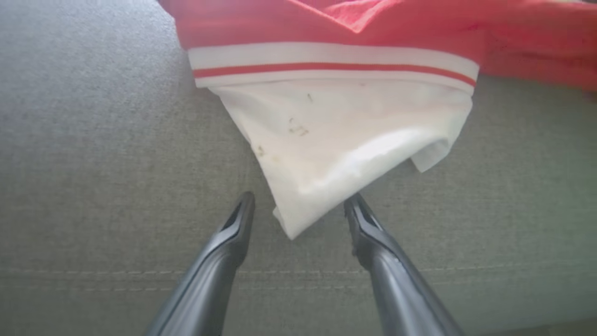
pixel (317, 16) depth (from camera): 10 cm
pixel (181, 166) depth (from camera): 11 cm
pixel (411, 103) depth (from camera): 11 cm
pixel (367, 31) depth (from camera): 11 cm
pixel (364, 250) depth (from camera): 8 cm
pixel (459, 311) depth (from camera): 12 cm
